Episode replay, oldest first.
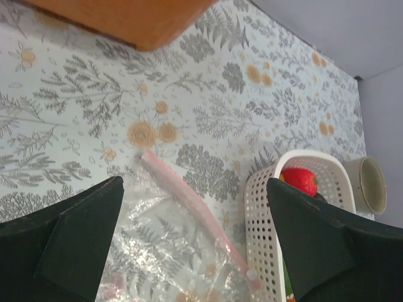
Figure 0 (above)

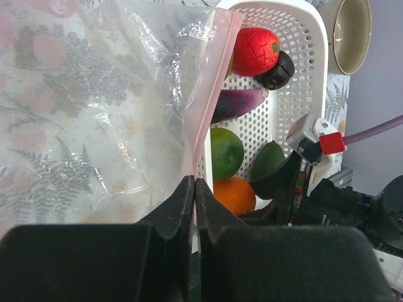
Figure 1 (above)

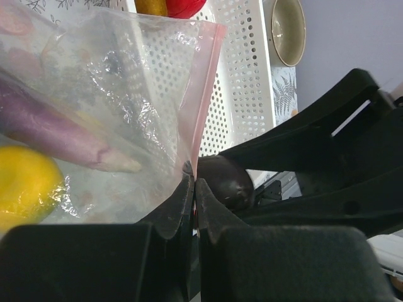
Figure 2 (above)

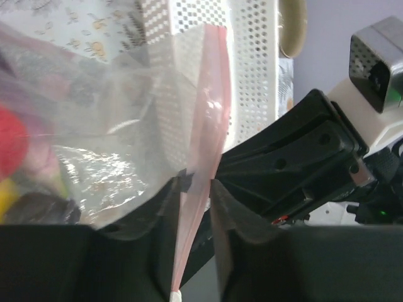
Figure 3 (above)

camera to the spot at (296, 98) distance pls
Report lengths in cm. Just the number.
75.0
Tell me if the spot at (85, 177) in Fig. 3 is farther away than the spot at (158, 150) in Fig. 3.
No.
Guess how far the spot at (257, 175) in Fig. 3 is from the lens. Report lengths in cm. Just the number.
18.1
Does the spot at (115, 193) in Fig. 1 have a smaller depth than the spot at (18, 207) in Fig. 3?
No.
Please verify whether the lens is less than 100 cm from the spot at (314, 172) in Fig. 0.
Yes.
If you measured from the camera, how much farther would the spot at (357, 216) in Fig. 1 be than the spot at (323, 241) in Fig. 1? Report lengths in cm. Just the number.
21.9
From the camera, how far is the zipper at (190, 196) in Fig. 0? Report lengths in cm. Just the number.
36.4
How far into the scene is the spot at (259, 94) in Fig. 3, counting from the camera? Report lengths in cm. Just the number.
45.9
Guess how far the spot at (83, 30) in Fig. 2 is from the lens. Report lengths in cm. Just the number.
28.4
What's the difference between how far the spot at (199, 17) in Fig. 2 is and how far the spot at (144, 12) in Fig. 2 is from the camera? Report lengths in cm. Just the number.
11.0
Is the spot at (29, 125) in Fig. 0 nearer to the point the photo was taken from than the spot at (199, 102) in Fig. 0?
Yes.
